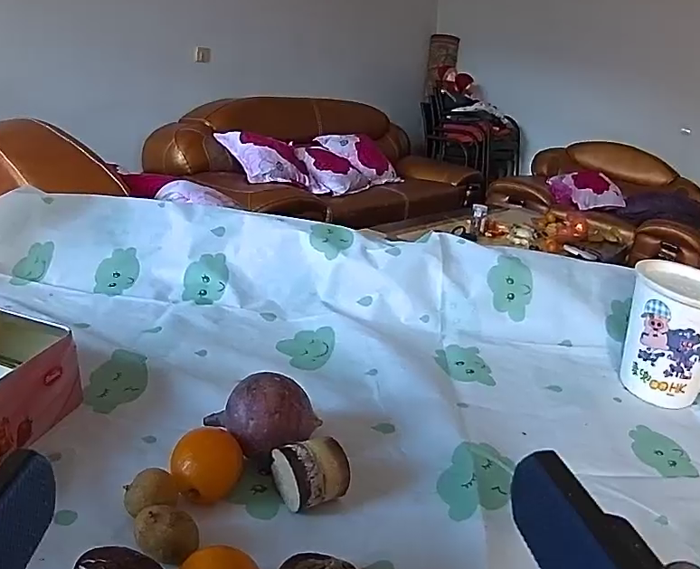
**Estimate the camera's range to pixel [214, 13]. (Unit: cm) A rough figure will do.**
The depth is 287 centimetres.

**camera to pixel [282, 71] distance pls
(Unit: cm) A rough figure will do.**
Depth: 339 centimetres.

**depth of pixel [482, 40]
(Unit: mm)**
4401 millimetres from the camera.

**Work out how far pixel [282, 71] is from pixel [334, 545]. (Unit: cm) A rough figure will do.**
Looks like 352 centimetres.

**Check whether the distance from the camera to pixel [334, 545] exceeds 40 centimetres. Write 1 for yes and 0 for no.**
0

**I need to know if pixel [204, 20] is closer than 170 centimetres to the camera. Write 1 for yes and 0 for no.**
0

